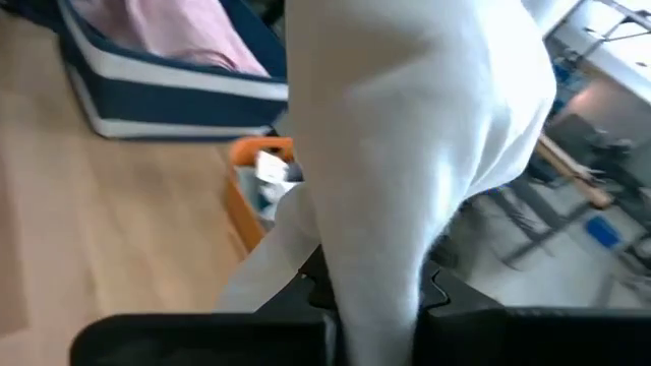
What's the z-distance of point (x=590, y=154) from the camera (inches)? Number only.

106.8

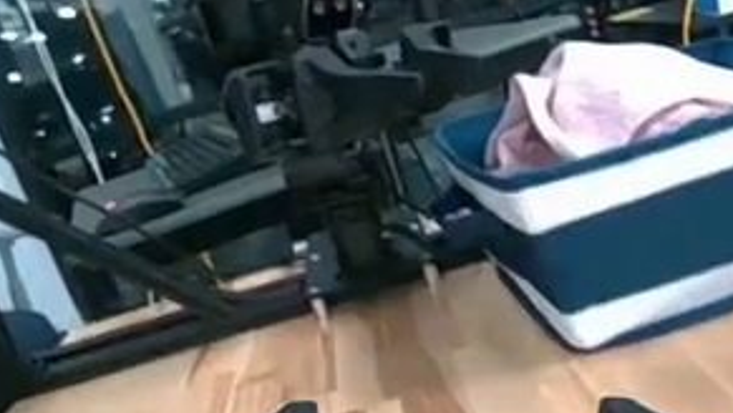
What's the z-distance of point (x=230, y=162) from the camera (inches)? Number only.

48.1

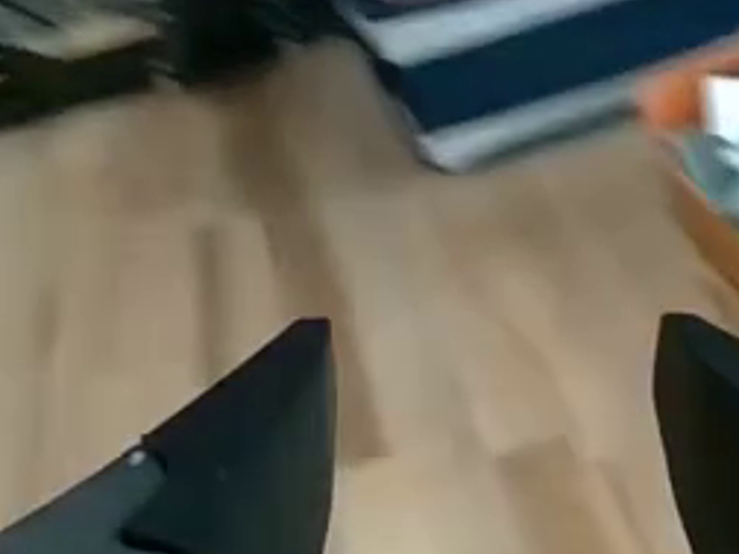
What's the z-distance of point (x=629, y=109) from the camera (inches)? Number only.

24.1

